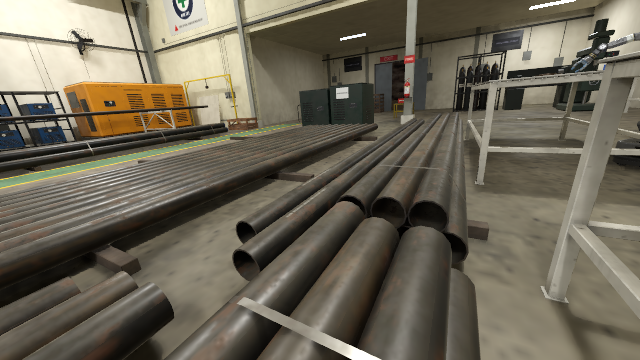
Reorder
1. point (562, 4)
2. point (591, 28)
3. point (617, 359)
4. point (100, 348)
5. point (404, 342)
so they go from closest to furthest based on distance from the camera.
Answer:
point (404, 342) < point (100, 348) < point (617, 359) < point (562, 4) < point (591, 28)

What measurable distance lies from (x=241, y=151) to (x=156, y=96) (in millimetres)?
8915

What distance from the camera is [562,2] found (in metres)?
8.296

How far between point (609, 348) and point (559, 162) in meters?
2.592

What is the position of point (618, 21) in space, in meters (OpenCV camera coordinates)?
(9.795, -5.201, 7.787)

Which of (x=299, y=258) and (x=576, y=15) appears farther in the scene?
(x=576, y=15)

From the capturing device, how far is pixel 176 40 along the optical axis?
10.680 meters

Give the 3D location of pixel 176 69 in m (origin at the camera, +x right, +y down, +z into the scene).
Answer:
(-6.811, -5.245, 11.263)

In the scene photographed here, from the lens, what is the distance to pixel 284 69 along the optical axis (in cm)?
1159.1

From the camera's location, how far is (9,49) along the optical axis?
26.135 feet

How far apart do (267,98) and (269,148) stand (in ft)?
26.738

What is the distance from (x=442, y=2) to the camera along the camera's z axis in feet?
24.982

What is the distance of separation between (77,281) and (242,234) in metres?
0.894

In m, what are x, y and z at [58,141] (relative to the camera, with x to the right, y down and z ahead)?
(-8.659, -1.275, 7.857)

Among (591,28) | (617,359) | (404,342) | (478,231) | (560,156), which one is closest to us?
(404,342)

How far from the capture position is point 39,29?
849.9 cm

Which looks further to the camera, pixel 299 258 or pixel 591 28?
pixel 591 28

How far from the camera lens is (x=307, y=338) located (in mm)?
457

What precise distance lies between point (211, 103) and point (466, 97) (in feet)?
35.998

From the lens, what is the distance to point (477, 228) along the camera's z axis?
1.353 meters

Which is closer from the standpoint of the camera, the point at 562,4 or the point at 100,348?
the point at 100,348

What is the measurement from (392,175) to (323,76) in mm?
15077

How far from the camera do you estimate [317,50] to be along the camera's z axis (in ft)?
43.585
